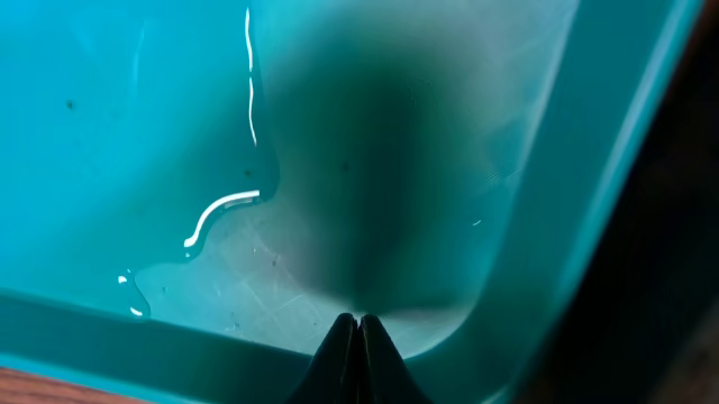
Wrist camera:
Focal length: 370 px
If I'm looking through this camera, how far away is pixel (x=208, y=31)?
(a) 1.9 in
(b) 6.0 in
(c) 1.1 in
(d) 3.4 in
d
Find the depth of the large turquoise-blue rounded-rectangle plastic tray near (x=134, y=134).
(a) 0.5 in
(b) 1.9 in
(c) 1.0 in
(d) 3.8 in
d
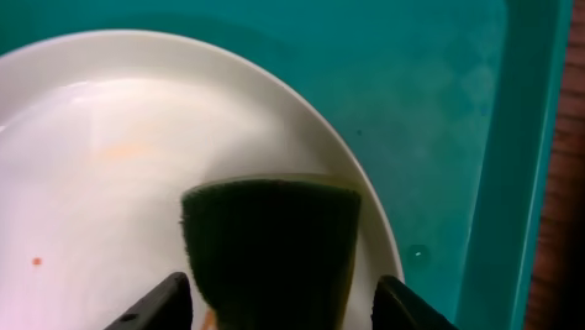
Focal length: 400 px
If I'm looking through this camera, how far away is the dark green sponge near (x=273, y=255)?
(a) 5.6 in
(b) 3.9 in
a
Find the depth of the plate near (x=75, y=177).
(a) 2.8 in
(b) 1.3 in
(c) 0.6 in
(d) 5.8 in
d
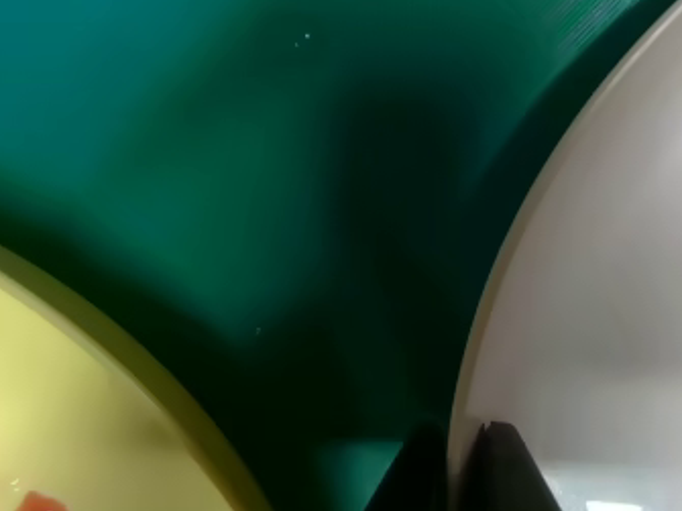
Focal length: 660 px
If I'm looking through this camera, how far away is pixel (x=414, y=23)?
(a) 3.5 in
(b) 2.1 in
a
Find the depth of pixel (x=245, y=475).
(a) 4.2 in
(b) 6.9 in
a
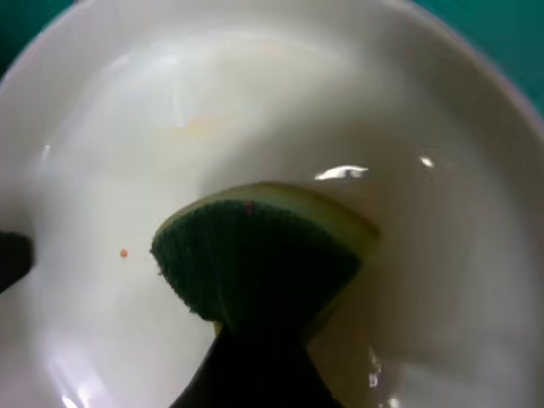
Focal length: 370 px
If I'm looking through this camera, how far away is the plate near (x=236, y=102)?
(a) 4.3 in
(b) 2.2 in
a
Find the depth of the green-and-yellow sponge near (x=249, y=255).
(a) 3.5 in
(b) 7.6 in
a
